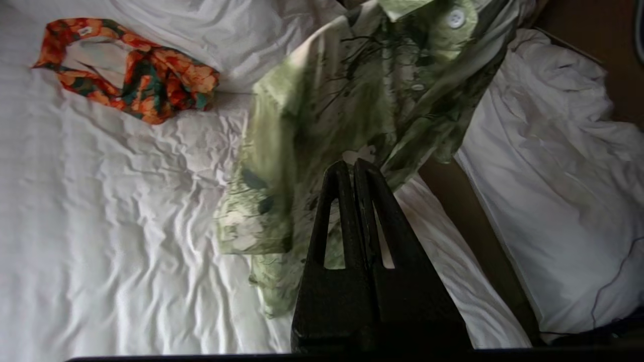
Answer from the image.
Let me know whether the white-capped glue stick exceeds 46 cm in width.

I don't see a white-capped glue stick.

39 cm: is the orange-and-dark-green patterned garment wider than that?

Nope

